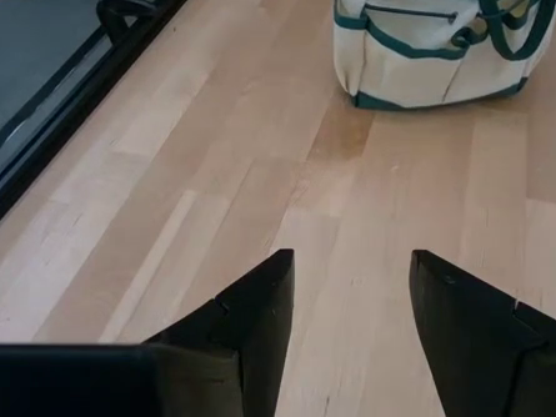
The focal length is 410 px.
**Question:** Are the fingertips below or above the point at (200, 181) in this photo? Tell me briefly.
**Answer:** In the photo, the fingertips are below the point at (200, 181).

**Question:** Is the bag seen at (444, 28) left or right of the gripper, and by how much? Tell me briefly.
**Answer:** For the bag: 89 mm to the right.

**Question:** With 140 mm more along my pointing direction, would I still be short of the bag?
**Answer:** yes

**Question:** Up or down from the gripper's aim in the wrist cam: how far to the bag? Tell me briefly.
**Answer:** About 71 mm up.

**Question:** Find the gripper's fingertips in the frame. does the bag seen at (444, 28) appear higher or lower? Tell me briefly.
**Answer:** The bag seen at (444, 28) is higher in the frame.

